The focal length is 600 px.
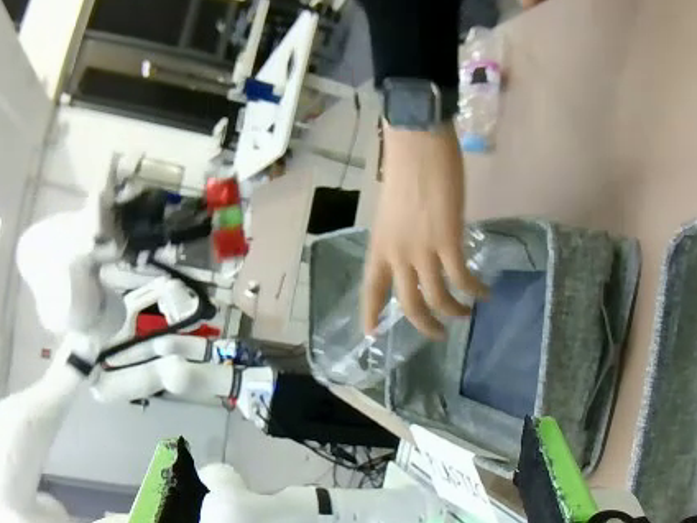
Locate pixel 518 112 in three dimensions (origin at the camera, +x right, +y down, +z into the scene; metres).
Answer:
(0.195, -0.172, 0.658)

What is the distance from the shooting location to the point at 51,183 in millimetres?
4693

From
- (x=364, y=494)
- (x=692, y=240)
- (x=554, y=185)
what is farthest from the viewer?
(x=364, y=494)

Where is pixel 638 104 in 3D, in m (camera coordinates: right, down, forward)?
(0.245, -0.136, 0.458)

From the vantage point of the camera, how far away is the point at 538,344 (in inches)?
21.50

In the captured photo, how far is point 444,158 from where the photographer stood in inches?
16.71

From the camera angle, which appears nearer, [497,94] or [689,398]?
[689,398]

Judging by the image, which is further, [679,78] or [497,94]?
[497,94]

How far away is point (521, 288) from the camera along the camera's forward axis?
57.8cm

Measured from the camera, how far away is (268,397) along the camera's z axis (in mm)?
1742

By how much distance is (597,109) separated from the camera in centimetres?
51.4

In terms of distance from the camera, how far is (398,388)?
26.71 inches

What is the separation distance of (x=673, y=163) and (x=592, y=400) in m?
0.19

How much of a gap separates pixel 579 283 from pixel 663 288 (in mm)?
120

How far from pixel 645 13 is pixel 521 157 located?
22.4cm

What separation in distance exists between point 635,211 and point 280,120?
1656 millimetres

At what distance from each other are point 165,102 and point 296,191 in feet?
10.60

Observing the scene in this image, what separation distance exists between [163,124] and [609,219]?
490.8 centimetres

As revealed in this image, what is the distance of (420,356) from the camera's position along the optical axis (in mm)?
697

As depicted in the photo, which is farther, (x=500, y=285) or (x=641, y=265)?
(x=500, y=285)

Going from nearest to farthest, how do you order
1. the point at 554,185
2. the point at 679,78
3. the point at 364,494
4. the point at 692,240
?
the point at 692,240
the point at 679,78
the point at 554,185
the point at 364,494

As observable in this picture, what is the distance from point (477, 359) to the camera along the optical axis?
0.63m

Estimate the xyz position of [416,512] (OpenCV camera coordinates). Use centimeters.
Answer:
(11.0, 39.3, 88.6)
